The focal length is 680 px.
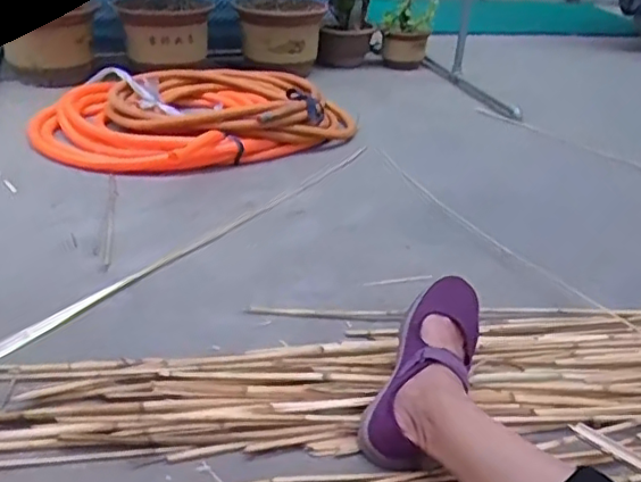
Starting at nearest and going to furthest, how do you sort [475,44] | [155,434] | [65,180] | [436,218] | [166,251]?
[155,434] < [166,251] < [436,218] < [65,180] < [475,44]

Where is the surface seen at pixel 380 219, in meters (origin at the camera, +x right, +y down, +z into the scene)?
(0.115, -0.040, 1.308)

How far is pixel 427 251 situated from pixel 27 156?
907 mm

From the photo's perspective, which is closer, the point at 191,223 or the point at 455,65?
the point at 191,223

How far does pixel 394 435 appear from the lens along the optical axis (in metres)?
0.75

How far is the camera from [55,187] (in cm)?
139.8

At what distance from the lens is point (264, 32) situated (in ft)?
7.15

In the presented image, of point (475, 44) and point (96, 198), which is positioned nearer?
point (96, 198)

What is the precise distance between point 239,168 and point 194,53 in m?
0.71

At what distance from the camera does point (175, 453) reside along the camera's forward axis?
0.78 m

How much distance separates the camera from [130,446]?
778 mm

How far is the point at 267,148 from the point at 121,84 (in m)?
0.42

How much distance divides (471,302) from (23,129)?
1245 millimetres

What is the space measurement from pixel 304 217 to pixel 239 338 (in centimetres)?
39.2

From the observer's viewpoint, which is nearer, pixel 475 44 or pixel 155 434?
pixel 155 434

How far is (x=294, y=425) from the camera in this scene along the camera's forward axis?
0.81 m

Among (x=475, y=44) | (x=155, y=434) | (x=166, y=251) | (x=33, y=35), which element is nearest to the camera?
(x=155, y=434)

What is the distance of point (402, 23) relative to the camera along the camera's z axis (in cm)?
233.6

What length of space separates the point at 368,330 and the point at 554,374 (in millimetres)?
267

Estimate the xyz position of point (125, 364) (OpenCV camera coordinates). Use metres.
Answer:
(-0.253, 0.160, 0.880)

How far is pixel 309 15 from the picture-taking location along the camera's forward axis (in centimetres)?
217.9

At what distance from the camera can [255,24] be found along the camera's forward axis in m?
2.19

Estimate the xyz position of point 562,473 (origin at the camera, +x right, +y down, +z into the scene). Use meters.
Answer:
(0.216, 0.208, 0.609)
